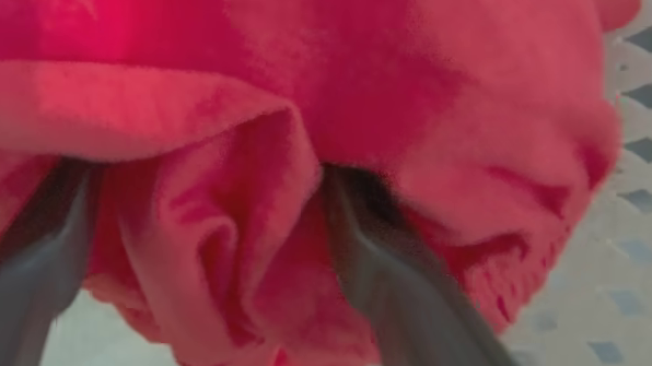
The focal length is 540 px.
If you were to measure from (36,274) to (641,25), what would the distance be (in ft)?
0.441

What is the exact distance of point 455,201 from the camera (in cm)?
9.4

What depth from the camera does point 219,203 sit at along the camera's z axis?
0.092 metres

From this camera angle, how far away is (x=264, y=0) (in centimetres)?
8.0

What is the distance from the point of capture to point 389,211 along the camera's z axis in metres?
0.093

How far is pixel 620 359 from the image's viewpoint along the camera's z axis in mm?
148

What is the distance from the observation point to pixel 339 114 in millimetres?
88

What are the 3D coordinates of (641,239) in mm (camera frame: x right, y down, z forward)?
(71, 12, 143)

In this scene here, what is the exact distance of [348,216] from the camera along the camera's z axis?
0.296 ft

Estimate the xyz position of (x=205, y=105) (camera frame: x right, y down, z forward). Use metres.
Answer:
(-0.018, -0.012, 0.080)

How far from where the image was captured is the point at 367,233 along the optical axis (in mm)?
88

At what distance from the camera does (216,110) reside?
81 mm

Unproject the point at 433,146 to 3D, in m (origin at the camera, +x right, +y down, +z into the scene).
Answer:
(0.016, -0.006, 0.087)

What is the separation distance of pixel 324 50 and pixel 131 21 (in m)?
0.031

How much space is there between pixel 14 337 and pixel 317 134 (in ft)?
0.178
